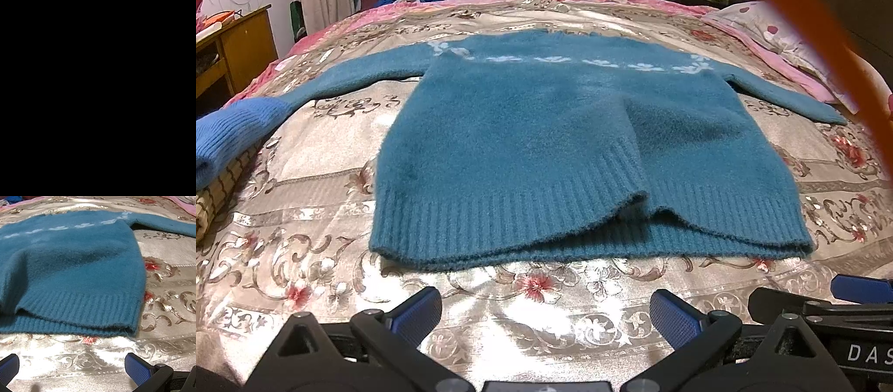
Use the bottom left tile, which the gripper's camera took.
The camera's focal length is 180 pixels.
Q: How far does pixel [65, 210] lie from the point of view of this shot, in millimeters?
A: I'd say 668 millimeters.
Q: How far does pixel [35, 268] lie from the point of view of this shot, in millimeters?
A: I'd say 270 millimeters.
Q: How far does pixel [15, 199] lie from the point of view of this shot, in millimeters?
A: I'd say 1683 millimeters.
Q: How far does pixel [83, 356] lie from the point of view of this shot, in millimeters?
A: I'd say 182 millimeters.
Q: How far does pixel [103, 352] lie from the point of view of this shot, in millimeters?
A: I'd say 185 millimeters.
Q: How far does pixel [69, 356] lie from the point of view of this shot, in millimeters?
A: I'd say 181 millimeters.
